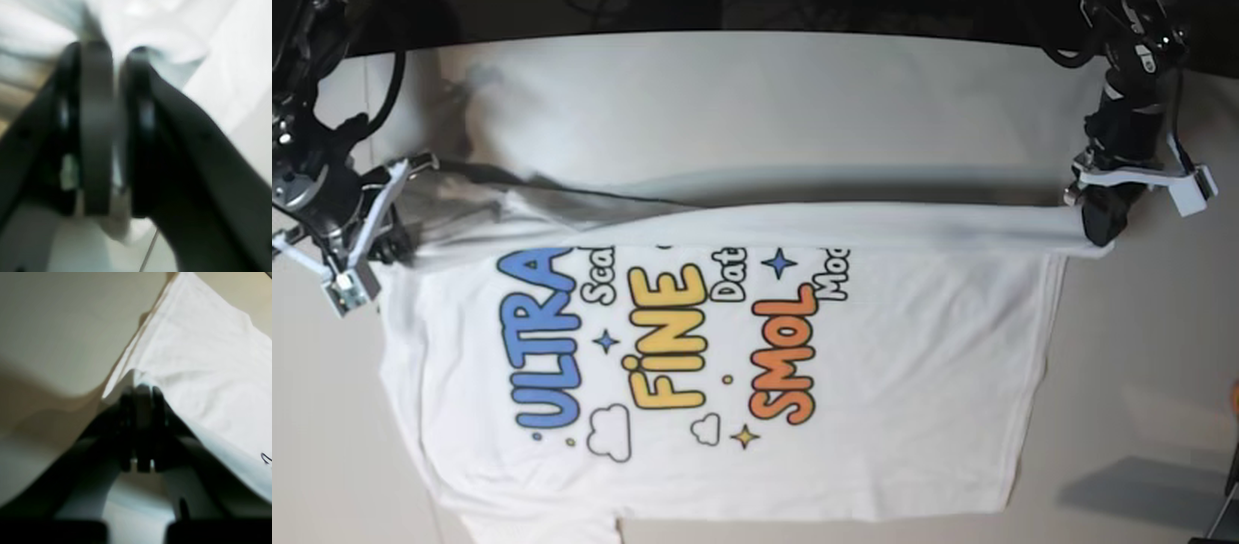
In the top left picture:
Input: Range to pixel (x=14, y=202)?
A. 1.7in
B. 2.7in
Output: B.
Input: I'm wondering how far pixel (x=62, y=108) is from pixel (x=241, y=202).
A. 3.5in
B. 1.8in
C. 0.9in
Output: B.
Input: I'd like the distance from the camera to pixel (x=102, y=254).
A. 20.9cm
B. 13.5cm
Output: A.
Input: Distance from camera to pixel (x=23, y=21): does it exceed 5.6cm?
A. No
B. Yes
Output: B.
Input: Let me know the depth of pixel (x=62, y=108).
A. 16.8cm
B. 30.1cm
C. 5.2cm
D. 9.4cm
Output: D.
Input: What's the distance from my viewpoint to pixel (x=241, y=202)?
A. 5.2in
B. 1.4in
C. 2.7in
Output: C.
